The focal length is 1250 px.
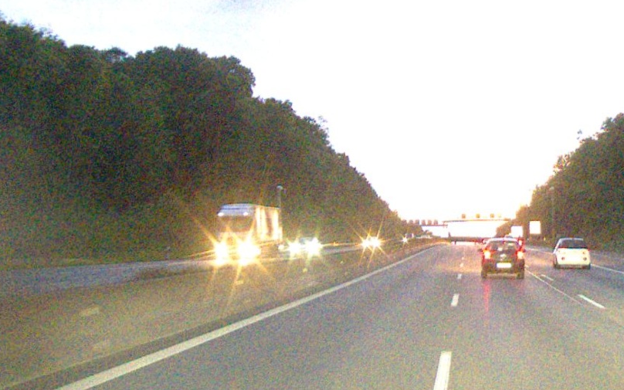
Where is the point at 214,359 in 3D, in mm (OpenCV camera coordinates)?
(-1206, 1960, 15890)

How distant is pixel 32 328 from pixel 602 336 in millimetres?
9280

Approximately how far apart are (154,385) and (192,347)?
14.6 feet

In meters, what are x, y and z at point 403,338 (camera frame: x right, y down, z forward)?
(1.39, 2.09, 19.08)

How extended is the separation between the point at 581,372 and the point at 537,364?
3.36 feet

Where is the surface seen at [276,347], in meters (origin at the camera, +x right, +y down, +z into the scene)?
(-0.49, 2.04, 17.70)

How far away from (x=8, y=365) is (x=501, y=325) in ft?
35.2

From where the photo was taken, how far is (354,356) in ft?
53.2

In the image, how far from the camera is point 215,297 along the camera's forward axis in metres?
23.7

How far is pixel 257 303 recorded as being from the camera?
1076 inches

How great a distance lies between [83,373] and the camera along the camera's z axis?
561 inches

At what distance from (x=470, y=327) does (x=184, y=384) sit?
350 inches

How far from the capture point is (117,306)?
17284mm

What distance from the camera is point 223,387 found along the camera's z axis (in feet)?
42.4

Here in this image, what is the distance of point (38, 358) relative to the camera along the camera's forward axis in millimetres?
13811

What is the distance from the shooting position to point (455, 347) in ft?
57.0

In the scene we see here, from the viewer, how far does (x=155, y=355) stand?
16324mm

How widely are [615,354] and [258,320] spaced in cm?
837
